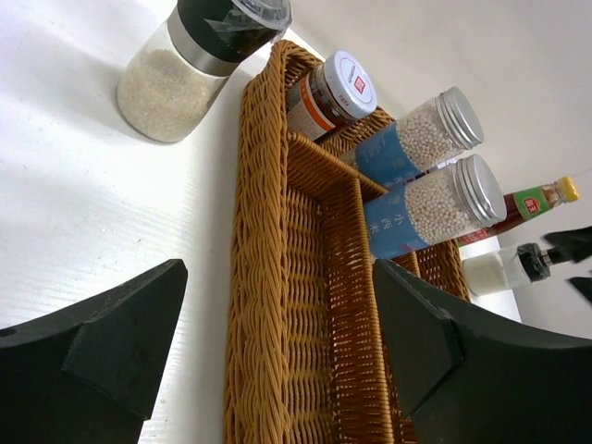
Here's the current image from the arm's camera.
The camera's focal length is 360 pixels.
how far away is the spot at <238, 305> from the camera in this shot
Report lengths in centimetres. 25.7 centimeters
Which is the closer of the two, the spot at <114, 65> or the spot at <474, 349>? the spot at <474, 349>
which of the spot at <249, 214> and the spot at <39, 289> does the camera see from farther away the spot at <249, 214>
Estimate the camera's range to the spot at <340, 172>. Report lengths in centimetres. 33.8 centimeters
Any idea how far the spot at <474, 349> is from the spot at <249, 214>? Report lengths in centimetres. 23.0 centimeters
How far back from the lens is the spot at <169, 366>? Report lengths in centimetres. 22.3 centimeters
